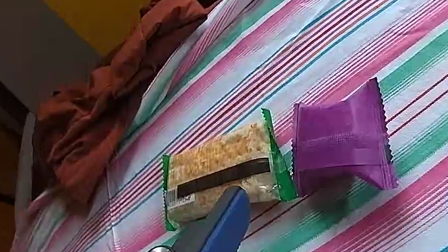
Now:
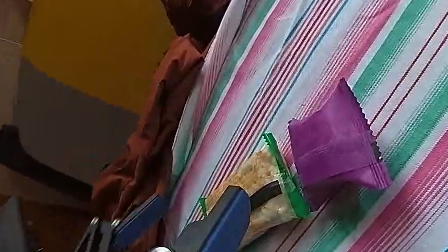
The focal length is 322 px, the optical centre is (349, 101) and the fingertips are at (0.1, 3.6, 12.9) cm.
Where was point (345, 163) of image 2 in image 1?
[358, 157]
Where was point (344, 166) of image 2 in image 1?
[357, 159]
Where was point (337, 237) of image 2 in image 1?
[314, 228]
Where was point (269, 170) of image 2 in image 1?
[260, 145]
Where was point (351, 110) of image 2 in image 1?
[375, 110]
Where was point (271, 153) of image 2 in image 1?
[265, 130]
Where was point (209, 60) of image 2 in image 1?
[211, 20]
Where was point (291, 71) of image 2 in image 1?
[303, 57]
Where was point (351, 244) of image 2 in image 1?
[329, 238]
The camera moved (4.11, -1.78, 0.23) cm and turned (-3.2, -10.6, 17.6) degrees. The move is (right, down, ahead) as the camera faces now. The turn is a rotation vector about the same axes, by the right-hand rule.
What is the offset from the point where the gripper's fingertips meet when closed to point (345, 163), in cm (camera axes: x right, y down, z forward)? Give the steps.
Match in image 1: (358, 157)
Lens distortion: small
Without the rotation = (358, 157) rotated by (3.2, 10.6, -17.6) degrees = (432, 125)
Shift in x = 432 − 345 = 87 px
Pixels from centre = 432 − 349 = 83 px
Depth = (focal length × move right − pixels from centre × move ahead) ÷ shift = (322 × 4.11 − 83 × 0.23) ÷ 87 = (1323.42 − 19.09) ÷ 87 = 1304.33 ÷ 87 = 15.0 cm
Right of the camera = (x − centre x) × depth ÷ focal length = (345 − 349) × 15.0 ÷ 322 = -0.2 cm
Down from the camera = (y − centre y) × depth ÷ focal length = (163 − 101) × 15.0 ÷ 322 = 2.9 cm
Offset = (right, down, depth) − fingertips = (-0.2, 2.9, 15.0) − (0.1, 3.6, 12.9) = (-0.3, -0.7, 2.1) cm
Between the fingers? no
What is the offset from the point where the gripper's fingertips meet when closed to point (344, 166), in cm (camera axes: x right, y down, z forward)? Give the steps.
Match in image 1: (357, 159)
Lens distortion: small
Without the rotation = (357, 159) rotated by (3.2, 10.6, -17.6) degrees = (431, 128)
Shift in x = 431 − 344 = 87 px
Pixels from centre = 431 − 349 = 82 px
Depth = (focal length × move right − pixels from centre × move ahead) ÷ shift = (322 × 4.11 − 82 × 0.23) ÷ 87 = (1323.42 − 18.86) ÷ 87 = 1304.56 ÷ 87 = 15.0 cm
Right of the camera = (x − centre x) × depth ÷ focal length = (344 − 349) × 15.0 ÷ 322 = -0.2 cm
Down from the camera = (y − centre y) × depth ÷ focal length = (166 − 101) × 15.0 ÷ 322 = 3.0 cm
Offset = (right, down, depth) − fingertips = (-0.2, 3.0, 15.0) − (0.1, 3.6, 12.9) = (-0.3, -0.6, 2.1) cm
Between the fingers? no
